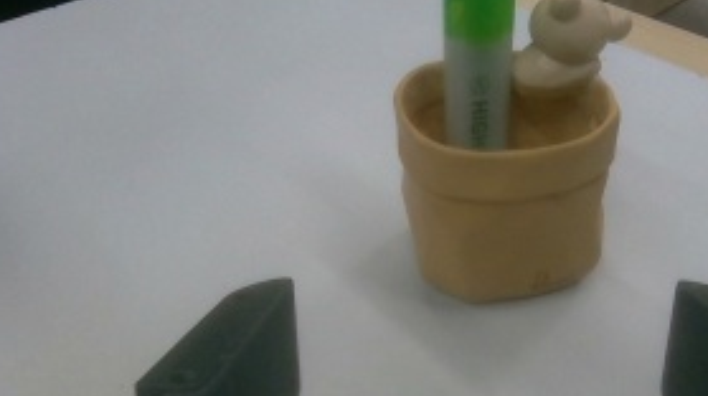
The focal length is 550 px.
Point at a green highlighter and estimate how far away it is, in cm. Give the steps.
Position in the image: (480, 57)
Opposite edges: (445, 59), (511, 59)
Span in pixels = 511 - 445 = 66 px
Physical span: about 2.3 cm
Distance from the camera = focal length * physical span / span in pixels = 550 * 2.3 / 66 = 19.2 cm
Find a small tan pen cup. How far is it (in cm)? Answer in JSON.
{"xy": [508, 199], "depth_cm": 18.1}
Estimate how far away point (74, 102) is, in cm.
32.6
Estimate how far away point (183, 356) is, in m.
0.073
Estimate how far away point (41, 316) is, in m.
0.227
